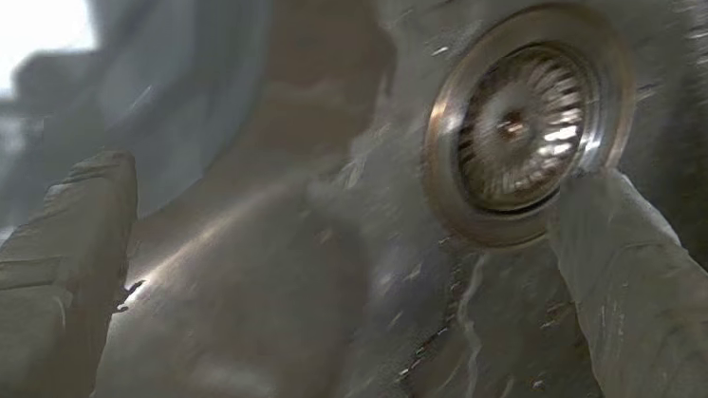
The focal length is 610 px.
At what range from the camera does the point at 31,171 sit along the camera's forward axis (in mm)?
198

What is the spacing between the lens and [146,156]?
22.9cm

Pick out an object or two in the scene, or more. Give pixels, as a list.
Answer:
- wet sink (269,368)

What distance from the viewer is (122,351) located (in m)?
0.250

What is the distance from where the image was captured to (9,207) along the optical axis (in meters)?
0.196
